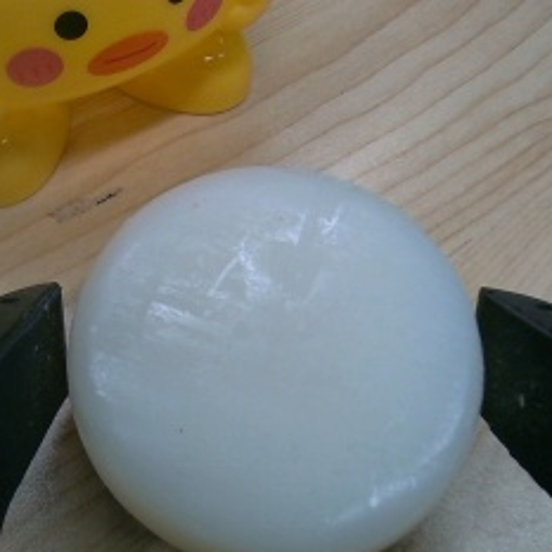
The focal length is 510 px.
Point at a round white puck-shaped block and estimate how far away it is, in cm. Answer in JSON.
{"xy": [276, 342], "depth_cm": 7.1}
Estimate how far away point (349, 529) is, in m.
0.064
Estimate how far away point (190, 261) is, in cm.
7.5
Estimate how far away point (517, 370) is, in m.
0.078
